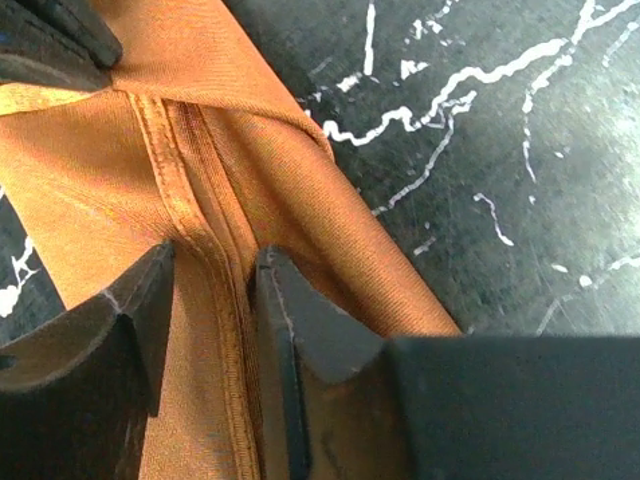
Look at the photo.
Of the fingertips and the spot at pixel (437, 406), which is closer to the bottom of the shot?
the spot at pixel (437, 406)
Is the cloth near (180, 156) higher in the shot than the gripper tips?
yes
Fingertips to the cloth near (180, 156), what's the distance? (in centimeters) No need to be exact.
3 centimeters
